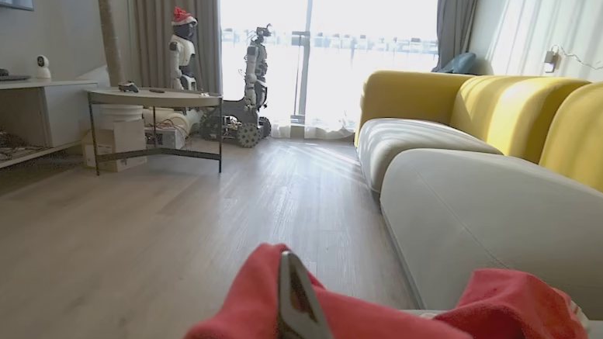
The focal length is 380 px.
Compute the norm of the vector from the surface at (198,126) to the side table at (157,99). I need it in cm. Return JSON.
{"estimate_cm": 156.6}
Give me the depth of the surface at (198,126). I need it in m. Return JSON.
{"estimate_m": 3.711}
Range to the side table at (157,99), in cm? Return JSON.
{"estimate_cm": 215.7}
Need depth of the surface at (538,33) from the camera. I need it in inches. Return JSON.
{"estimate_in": 98.9}
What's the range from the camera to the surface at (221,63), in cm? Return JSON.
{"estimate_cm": 387.9}
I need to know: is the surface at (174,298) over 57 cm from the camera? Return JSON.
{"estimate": true}
